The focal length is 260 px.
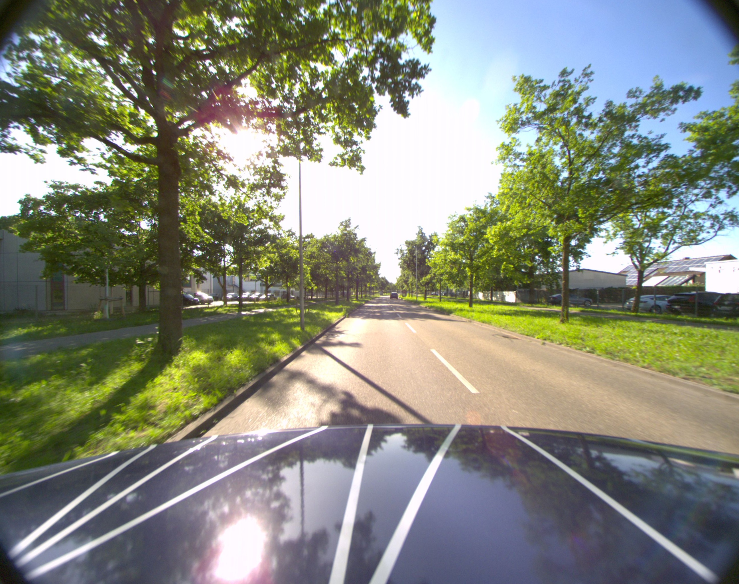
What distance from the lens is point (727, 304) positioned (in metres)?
14.6

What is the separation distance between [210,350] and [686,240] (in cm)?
2376

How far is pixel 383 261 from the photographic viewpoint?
5534cm

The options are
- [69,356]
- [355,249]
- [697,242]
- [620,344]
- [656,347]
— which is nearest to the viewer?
[69,356]

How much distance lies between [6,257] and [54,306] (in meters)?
5.50

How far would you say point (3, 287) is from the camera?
2175 centimetres

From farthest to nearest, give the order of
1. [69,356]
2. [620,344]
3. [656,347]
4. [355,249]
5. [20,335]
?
[355,249] > [20,335] > [620,344] > [656,347] > [69,356]

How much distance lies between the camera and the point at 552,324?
1149cm

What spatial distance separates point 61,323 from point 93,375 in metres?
11.2

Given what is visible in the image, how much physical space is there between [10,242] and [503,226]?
122 ft

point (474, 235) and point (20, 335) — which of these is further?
point (474, 235)

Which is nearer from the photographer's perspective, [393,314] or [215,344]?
[215,344]

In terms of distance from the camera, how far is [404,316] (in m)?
17.6

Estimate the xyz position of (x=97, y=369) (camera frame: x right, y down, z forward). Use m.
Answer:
(-5.46, 1.48, 5.17)

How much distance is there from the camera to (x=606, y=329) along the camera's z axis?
9516 mm

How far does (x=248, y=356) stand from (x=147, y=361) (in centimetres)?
192

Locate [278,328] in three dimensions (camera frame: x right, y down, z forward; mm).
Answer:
(-3983, 1439, 11218)

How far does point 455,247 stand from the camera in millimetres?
19548

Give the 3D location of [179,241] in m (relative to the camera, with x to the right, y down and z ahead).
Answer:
(-13.48, -3.72, 18.28)

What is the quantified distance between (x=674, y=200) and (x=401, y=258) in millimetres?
36163

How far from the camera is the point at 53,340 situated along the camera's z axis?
320 inches

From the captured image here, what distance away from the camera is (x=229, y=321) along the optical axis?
13.3 meters

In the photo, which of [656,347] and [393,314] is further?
[393,314]
